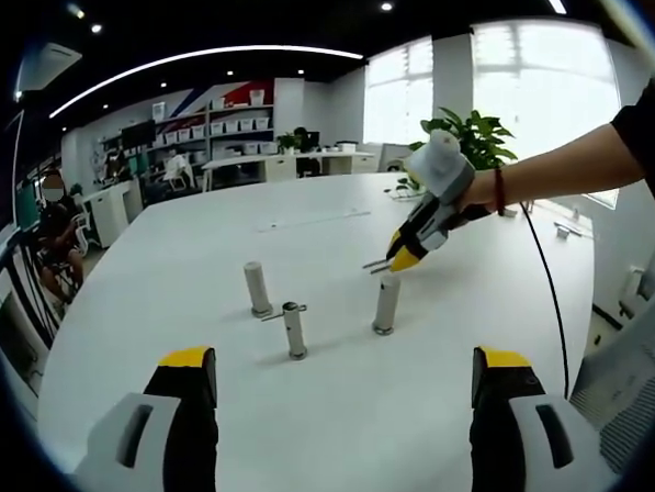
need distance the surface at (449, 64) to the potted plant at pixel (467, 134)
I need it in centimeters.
~244 cm
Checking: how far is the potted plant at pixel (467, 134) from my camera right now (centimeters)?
Close to 65 cm.
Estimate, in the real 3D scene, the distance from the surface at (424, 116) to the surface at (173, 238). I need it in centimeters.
Somewhere around 334 cm.
